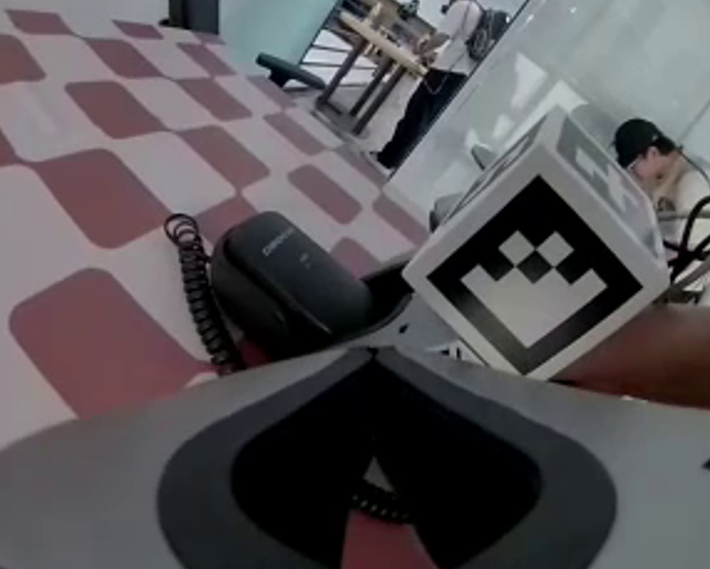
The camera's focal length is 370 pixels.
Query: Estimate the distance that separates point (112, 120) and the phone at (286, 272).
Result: 21.5 cm.
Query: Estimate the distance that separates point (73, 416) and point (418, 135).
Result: 236.7 cm.
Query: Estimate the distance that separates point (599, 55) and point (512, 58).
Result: 47.4 cm.
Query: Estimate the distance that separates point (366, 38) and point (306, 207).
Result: 258.8 cm.
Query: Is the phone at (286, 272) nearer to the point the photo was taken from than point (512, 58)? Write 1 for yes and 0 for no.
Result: 1
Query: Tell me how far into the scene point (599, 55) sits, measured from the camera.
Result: 146.9 cm.
